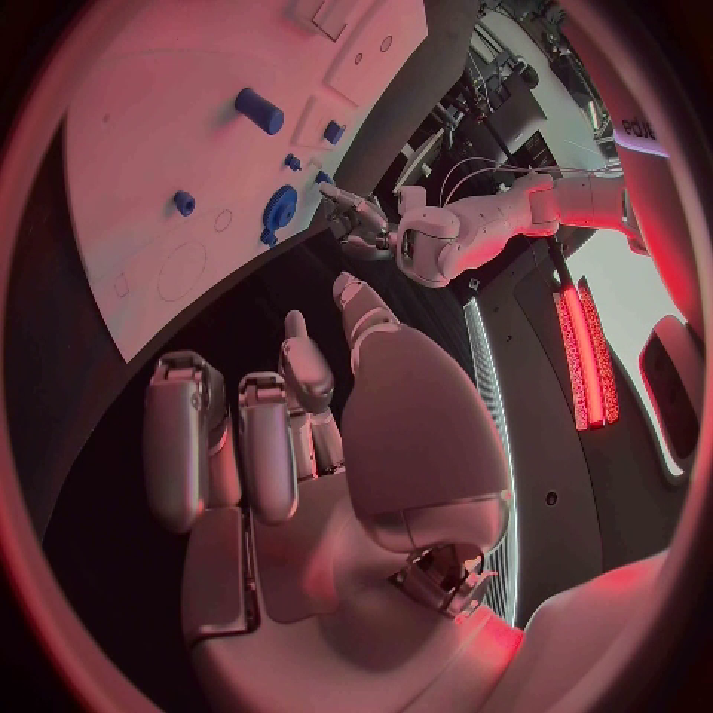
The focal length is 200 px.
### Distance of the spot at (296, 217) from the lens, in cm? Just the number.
32.4

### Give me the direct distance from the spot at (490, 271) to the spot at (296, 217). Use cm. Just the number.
296.6

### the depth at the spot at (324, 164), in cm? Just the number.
26.8

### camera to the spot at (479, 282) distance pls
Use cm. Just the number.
241.6

